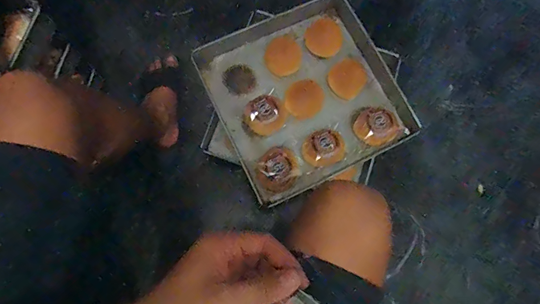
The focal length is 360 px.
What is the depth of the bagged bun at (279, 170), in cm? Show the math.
Edges: (276, 146), (276, 193)
Real size ≈ 11.3 cm
Size in pixels = 193 − 146 = 47 px
Distance = focal length × real size / size in pixels = 360 × 11.3 / 47 = 86.6 cm
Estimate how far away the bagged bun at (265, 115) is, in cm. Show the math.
Edges: (247, 126), (282, 104)
Real size ≈ 10.3 cm
Size in pixels = √((282 − 247)² + (126 − 104)²) = 41 px
Distance = focal length × real size / size in pixels = 360 × 10.3 / 41 = 90.4 cm
